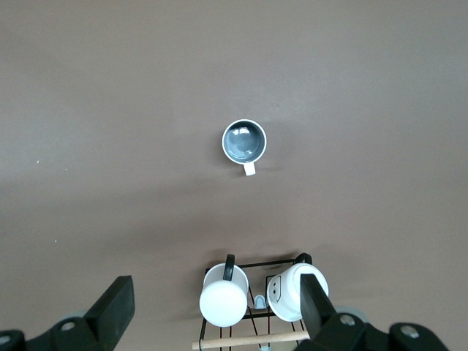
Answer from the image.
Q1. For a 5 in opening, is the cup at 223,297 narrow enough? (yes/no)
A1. yes

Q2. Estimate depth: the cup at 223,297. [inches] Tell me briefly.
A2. Depth: 19.9 in.

